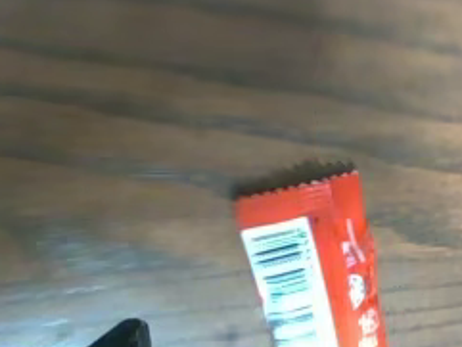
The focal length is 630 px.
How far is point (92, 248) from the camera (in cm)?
14.0
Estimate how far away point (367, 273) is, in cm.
16.0
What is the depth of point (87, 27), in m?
0.140
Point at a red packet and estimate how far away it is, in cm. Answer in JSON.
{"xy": [309, 248], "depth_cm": 15.3}
